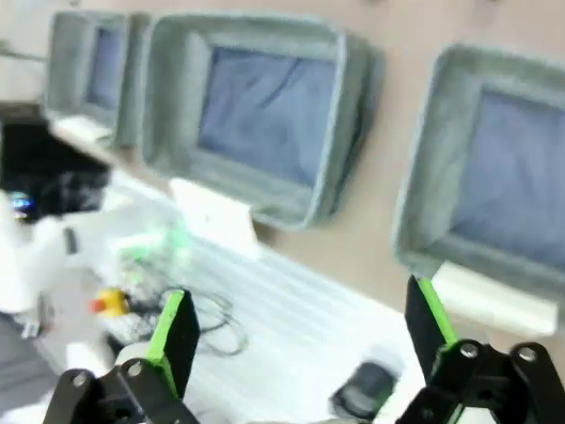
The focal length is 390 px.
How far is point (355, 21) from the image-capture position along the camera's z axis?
0.432m

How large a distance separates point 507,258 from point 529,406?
1.099 feet

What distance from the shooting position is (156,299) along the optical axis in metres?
0.846

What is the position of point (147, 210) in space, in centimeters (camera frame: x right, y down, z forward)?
(-31.0, -0.2, 86.1)

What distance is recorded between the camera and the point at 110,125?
2.271 ft

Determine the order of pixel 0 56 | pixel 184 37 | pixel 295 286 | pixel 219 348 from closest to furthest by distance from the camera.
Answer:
pixel 184 37, pixel 295 286, pixel 219 348, pixel 0 56

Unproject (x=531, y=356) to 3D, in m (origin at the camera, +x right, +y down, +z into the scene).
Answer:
(0.068, 0.040, 0.086)

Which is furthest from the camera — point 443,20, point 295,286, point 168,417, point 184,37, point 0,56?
point 0,56

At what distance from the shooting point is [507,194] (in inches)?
14.10

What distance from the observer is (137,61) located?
1.738 feet

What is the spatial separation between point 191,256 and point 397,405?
50.3cm

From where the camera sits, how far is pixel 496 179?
36.3cm

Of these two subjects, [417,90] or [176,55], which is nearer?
[417,90]

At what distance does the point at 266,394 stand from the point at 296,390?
0.079 meters

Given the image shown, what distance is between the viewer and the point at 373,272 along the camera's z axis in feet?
1.485

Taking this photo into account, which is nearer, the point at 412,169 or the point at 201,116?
the point at 412,169

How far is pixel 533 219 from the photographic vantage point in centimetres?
34.6

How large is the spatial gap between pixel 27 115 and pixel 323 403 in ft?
5.522

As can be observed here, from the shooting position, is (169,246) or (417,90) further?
(169,246)

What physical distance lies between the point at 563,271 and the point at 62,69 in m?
0.912

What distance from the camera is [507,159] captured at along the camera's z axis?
354mm

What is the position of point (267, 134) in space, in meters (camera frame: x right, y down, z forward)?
(-0.020, -0.103, 0.507)

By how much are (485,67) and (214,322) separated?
2.270 feet
